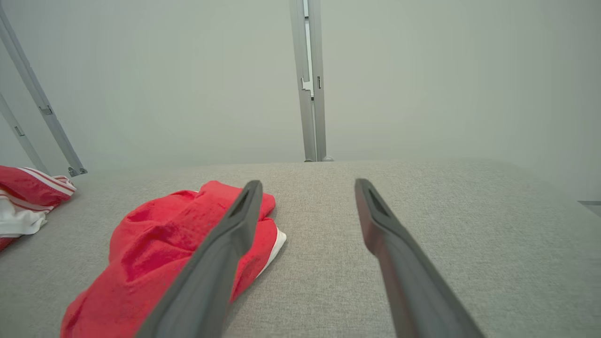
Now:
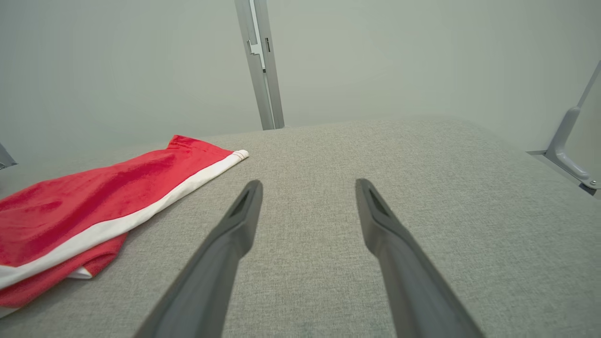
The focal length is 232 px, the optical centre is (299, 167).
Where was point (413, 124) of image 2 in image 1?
[464, 169]
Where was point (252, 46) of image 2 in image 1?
[305, 83]
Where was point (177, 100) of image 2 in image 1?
[231, 126]
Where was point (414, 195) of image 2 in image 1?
[472, 247]
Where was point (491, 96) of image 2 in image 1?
[545, 142]
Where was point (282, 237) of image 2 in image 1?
[340, 275]
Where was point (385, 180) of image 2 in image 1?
[440, 228]
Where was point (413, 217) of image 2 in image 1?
[472, 270]
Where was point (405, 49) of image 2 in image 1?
[454, 92]
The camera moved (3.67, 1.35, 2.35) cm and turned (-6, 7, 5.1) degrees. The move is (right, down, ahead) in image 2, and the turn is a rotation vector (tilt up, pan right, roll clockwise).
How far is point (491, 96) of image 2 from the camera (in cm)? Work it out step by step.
Same point in image 1: (545, 142)
Lens distortion: too large to triangulate
Depth by eye ≈ 70.2 cm
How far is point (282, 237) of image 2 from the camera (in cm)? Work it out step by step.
Same point in image 1: (340, 275)
Lens distortion: small
Corrected for the turn = (340, 275) rotated by (6, -7, -5.1) degrees = (318, 243)
Disparity in x = 318 - 282 = 36 px
Pixels from centre = 318 - 299 = 19 px
Depth = (focal length × move right - pixels from centre × move ahead) / disparity = (232 × 3.67 - 19 × 2.35) / 36 = (851.44 - 44.65) / 36 = 806.79 / 36 = 22.4 cm
